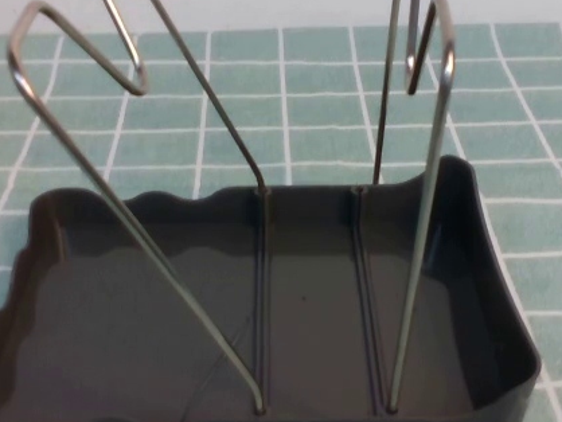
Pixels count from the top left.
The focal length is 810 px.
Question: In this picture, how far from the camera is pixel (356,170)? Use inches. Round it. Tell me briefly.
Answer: Pixel (356,170) sits 22 inches from the camera.

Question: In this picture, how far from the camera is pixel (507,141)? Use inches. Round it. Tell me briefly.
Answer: Pixel (507,141) sits 23 inches from the camera.

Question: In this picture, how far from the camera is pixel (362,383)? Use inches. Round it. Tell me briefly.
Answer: Pixel (362,383) sits 16 inches from the camera.

